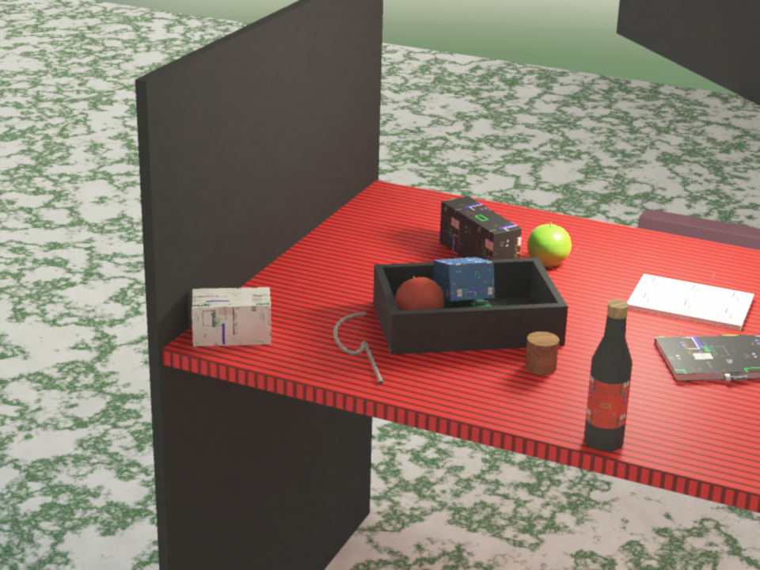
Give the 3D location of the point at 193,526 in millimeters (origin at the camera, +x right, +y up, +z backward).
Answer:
(-342, -444, -2647)

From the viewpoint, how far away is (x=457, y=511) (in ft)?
11.60

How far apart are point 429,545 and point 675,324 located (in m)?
1.10

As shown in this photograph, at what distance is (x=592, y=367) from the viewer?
211.6 cm

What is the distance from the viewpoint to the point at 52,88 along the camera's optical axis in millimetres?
6482

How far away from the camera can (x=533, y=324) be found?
2.43 meters

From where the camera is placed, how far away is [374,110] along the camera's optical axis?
3049mm

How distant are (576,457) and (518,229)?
645 mm

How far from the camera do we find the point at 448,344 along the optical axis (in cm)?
242.1

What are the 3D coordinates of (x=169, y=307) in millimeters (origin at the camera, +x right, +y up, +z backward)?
(-351, -38, -2403)

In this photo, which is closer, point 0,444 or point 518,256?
point 518,256

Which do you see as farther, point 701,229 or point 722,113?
point 722,113

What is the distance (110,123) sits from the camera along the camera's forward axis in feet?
19.93

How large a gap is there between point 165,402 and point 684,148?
3941 mm

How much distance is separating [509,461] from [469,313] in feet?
4.66

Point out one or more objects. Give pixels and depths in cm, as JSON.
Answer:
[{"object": "cylinder", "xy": [541, 353], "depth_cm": 234.4}, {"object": "bottle", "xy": [609, 383], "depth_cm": 210.2}]

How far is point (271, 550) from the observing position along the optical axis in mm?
3002
